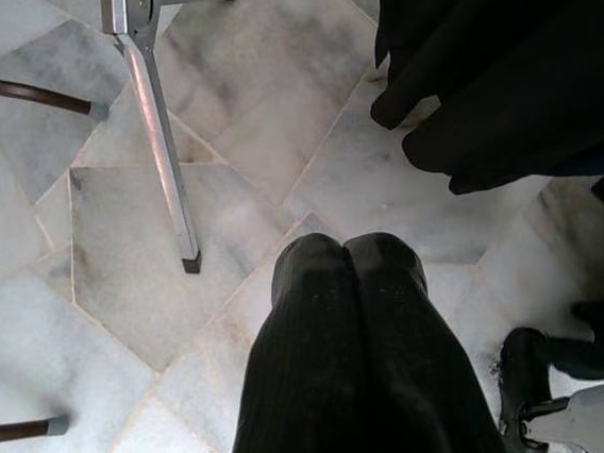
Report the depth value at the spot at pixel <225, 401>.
64.5 centimeters.
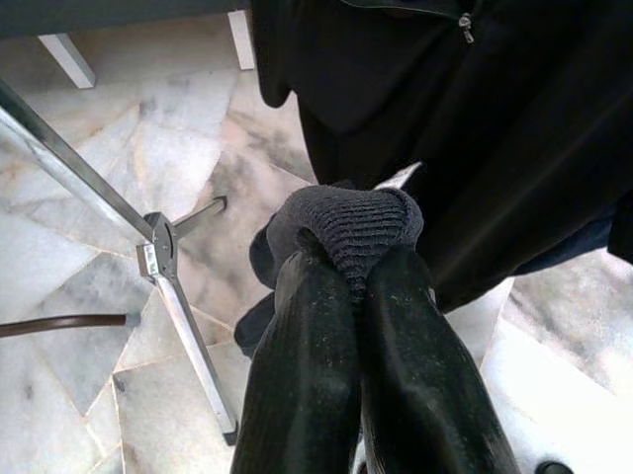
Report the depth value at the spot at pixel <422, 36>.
26.4 centimeters.
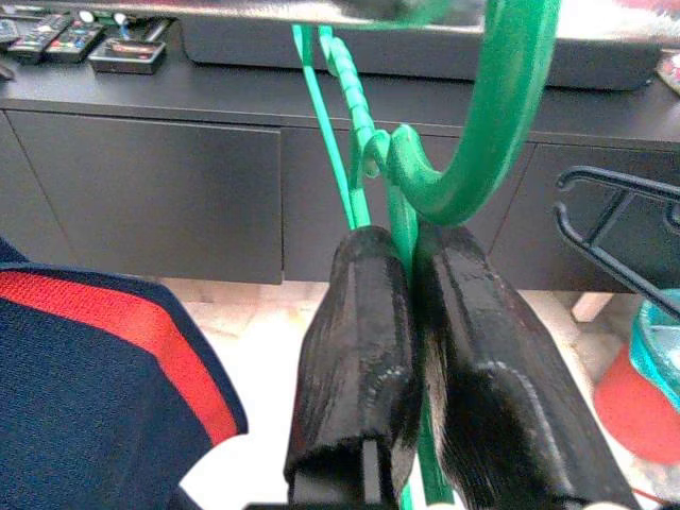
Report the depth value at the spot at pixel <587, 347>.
107.5 centimeters.
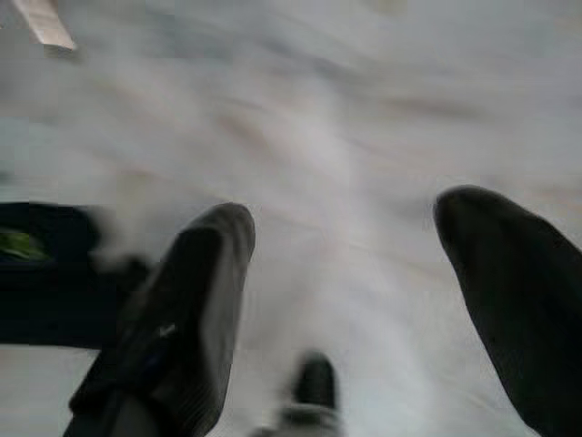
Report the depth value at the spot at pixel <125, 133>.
81.5 centimeters.
